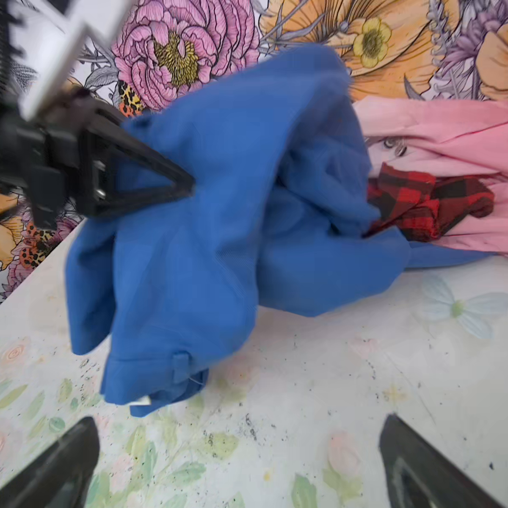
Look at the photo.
How far across, left or right, is the blue cloth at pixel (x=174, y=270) from the jaws?
Answer:
4.9cm to the left.
